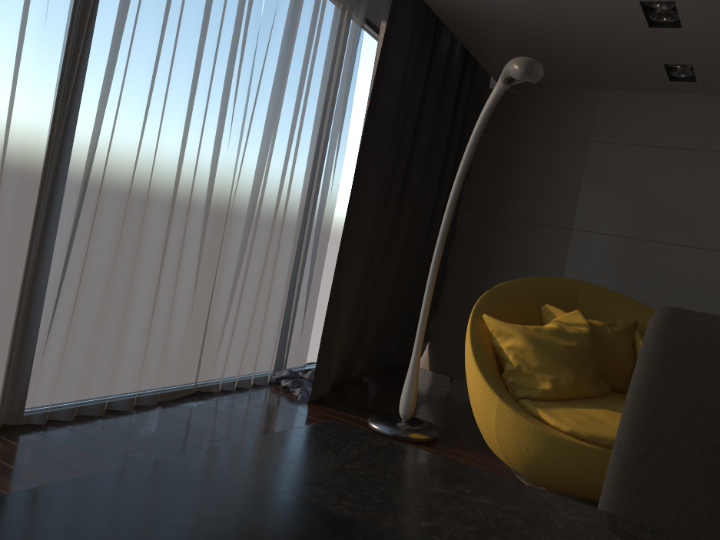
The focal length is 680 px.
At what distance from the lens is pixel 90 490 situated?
0.50 meters

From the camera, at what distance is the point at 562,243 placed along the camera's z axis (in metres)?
5.15

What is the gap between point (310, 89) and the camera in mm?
4156

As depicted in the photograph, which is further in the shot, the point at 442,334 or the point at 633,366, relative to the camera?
the point at 442,334

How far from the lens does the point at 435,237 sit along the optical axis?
210 inches

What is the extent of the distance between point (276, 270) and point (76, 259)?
4.83 ft

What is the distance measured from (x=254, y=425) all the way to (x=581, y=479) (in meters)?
1.57

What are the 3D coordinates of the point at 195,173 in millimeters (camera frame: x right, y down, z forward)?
(-787, -468, 3354)

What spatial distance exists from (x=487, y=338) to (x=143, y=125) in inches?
72.2

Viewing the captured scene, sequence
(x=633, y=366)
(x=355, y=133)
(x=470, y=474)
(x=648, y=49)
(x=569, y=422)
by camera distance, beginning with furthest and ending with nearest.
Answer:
(x=355, y=133)
(x=648, y=49)
(x=633, y=366)
(x=569, y=422)
(x=470, y=474)

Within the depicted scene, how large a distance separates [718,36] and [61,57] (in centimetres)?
331

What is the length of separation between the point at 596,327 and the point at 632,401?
2.60 metres

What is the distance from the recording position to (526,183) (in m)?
5.40

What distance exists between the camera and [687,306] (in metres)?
4.63

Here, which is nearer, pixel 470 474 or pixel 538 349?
pixel 470 474

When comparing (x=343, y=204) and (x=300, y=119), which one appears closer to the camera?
(x=300, y=119)

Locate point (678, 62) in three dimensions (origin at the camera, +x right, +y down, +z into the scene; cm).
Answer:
(204, -133, 415)

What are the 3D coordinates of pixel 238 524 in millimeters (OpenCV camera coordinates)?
(-84, 178, 484)

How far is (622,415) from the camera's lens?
979mm

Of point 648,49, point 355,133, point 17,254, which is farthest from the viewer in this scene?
point 355,133

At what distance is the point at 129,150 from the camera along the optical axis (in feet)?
9.76

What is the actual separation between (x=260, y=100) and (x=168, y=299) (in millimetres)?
1198

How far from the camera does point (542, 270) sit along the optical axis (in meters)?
5.24
